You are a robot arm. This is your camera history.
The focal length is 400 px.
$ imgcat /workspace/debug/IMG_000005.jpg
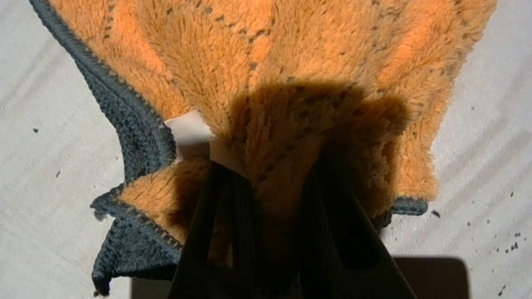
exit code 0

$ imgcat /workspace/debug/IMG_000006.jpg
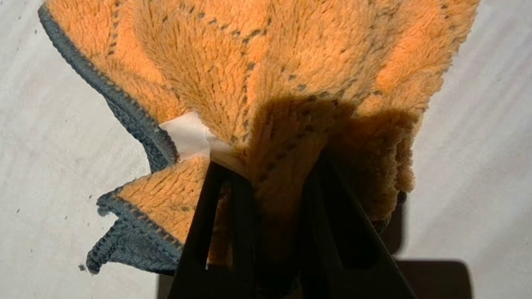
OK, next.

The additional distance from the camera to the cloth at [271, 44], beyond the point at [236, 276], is 0.031 m.
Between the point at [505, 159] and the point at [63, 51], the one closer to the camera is the point at [63, 51].
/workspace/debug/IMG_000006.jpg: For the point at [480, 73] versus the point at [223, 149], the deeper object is the point at [480, 73].
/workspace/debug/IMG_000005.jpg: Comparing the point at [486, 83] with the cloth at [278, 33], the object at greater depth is the point at [486, 83].
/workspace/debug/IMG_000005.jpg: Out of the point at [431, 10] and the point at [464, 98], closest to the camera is the point at [431, 10].
